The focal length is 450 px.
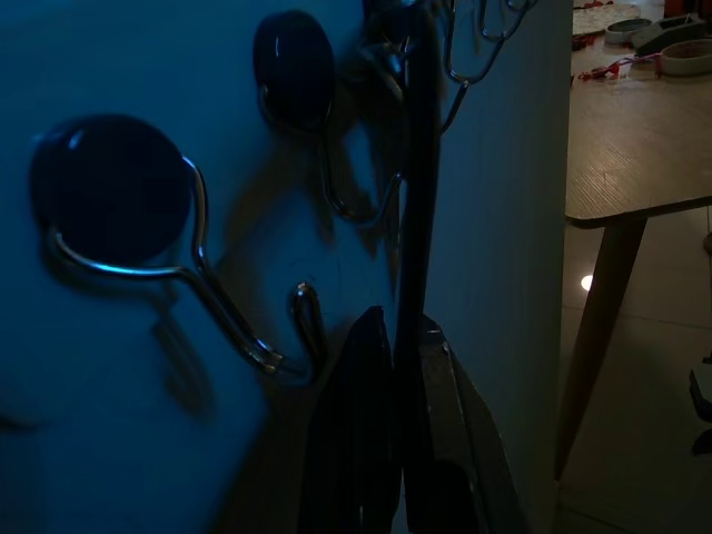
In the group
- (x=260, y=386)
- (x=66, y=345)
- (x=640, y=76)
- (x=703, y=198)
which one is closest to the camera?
(x=66, y=345)

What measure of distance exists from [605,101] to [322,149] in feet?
2.50

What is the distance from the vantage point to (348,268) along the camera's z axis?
11.6 cm

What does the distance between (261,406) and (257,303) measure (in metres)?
0.02

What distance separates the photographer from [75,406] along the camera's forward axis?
2.40 inches

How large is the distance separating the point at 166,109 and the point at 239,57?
0.02m

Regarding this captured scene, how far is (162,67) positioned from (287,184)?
0.105 ft

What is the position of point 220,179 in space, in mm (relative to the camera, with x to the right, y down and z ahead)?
(-24, -15, 77)

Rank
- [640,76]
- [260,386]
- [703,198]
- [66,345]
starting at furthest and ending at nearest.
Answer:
[640,76], [703,198], [260,386], [66,345]

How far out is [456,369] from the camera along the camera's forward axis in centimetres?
8.1

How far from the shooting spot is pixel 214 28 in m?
0.07

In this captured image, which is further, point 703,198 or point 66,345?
point 703,198

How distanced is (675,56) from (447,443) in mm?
881

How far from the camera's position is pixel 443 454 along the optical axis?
6.7 centimetres

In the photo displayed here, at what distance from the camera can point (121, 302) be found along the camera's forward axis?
63mm

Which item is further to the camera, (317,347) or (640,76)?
(640,76)

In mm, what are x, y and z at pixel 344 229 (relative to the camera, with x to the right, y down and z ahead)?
(-4, -9, 111)

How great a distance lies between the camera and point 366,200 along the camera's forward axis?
0.12 meters

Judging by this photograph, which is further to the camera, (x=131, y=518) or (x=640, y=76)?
(x=640, y=76)

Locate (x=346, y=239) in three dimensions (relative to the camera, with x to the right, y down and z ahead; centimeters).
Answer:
(-0.3, -0.7, 11.3)

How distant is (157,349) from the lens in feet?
0.23

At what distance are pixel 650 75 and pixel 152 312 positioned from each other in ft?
2.95

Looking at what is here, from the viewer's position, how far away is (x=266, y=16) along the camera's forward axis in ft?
0.27
